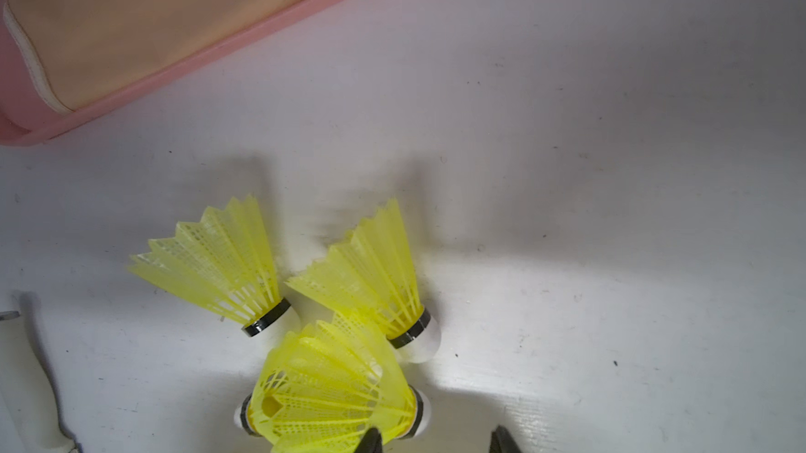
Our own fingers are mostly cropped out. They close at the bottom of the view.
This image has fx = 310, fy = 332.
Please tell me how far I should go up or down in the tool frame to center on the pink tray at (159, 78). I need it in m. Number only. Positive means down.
-0.101

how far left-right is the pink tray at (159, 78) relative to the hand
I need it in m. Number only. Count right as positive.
-0.160

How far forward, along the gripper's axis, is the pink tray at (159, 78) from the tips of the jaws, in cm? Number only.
14.4

